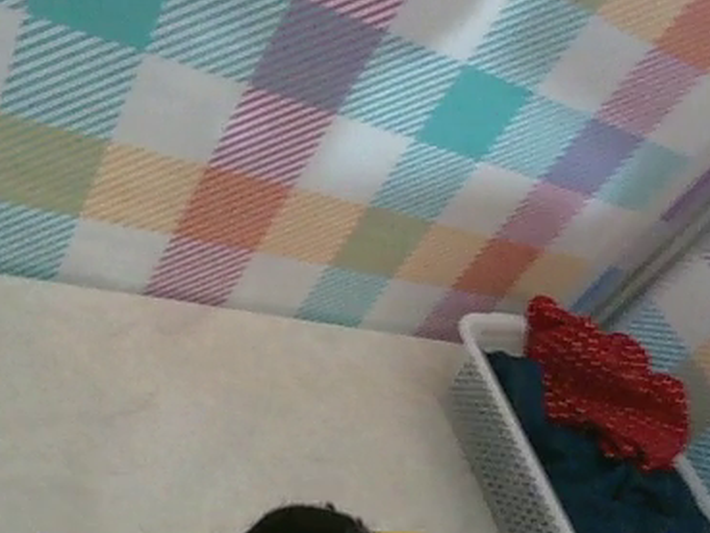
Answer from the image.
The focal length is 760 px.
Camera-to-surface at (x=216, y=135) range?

Approx. 25.9 inches

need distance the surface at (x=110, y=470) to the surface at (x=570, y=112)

Approx. 21.5 inches

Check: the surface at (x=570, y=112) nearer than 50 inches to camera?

Yes

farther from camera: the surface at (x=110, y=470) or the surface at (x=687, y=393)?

The surface at (x=687, y=393)

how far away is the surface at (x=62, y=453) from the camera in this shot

Approx. 23.5 inches

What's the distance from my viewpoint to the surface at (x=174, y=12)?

Approx. 22.4 inches

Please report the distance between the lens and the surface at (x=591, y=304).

Approx. 40.3 inches

